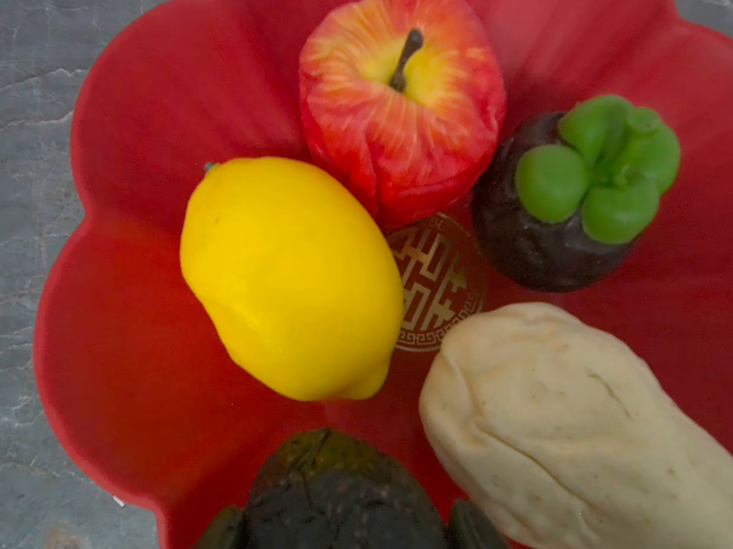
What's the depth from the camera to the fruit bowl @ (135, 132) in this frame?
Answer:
136 mm
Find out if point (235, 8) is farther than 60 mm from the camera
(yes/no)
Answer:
yes
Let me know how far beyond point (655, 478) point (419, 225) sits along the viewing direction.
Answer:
81 mm
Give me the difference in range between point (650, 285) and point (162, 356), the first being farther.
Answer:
32 mm
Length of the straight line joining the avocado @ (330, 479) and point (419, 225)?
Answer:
120 mm
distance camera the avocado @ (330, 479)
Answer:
79 mm
